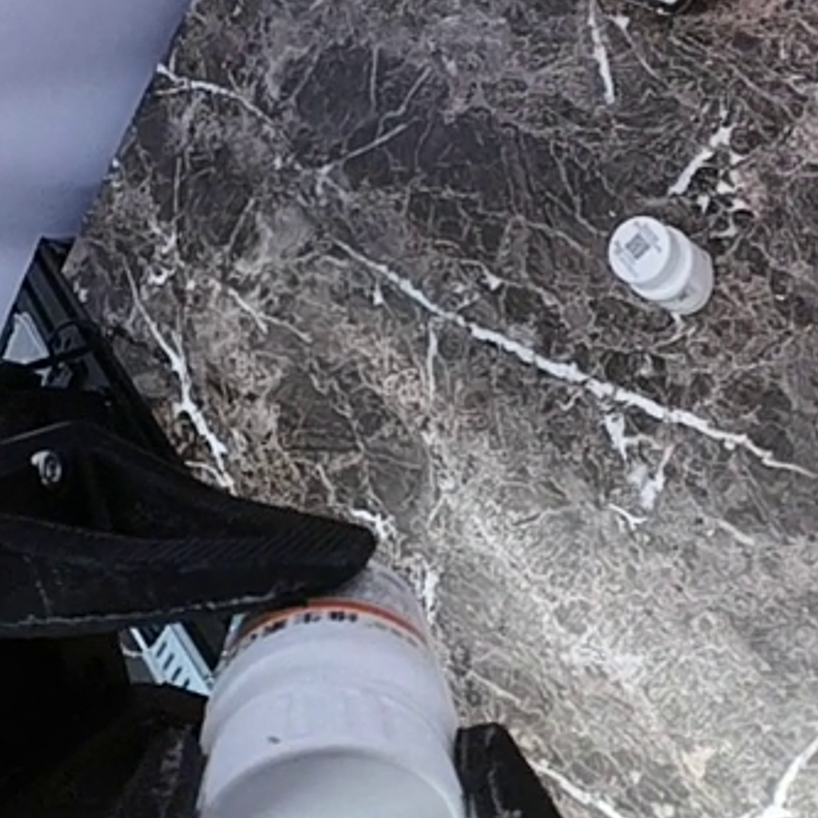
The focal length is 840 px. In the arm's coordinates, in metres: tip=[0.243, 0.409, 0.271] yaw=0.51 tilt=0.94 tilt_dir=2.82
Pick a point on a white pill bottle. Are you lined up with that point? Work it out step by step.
White pill bottle: pixel (330, 814)
Where the gripper would land if it went straight down: (795, 566)
Offset right in the picture ≈ 0.013 m (measured parallel to the ground, though from here the point appears left of the landing spot)
Offset up in the picture ≈ 0.001 m
Picture right, in the arm's axes = (cos(yaw), sin(yaw)) = (cos(0.51), sin(0.51)) = (0.873, 0.488)
Picture up, in the arm's axes = (-sin(yaw), cos(yaw)) = (-0.488, 0.873)
Move = offset right × picture right + offset up × picture up = 0.013 × (0.873, 0.488) + 0.001 × (-0.488, 0.873) = (0.011, 0.007) m
Target = tip + move = (0.243, 0.409) + (0.011, 0.007) = (0.254, 0.416) m
Distance to move = √(0.011² + 0.007²) = 0.013 m
Lined up (within 0.02 m)? 0.013 < 0.02, so yes
